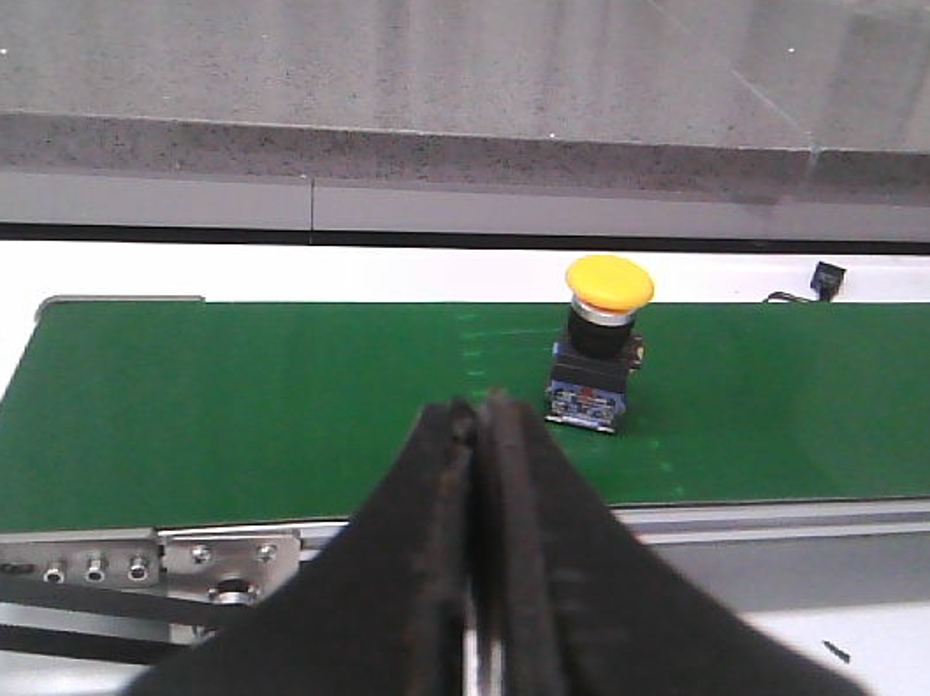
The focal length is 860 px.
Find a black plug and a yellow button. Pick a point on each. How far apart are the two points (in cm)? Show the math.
Black plug: pixel (827, 282), depth ≈ 65.6 cm
Yellow button: pixel (607, 282), depth ≈ 37.2 cm
Gap in the image plane ≈ 21.0 cm
Depth gap = 65.6 - 37.2 = 28.4 cm
Straight-line distance = sqrt(gap in the image plane^2 + depth gap^2) = sqrt(21.0^2 + 28.4^2) = 35.3 cm
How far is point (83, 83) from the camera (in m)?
0.607
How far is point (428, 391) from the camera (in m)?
0.406
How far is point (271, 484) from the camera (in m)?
0.346
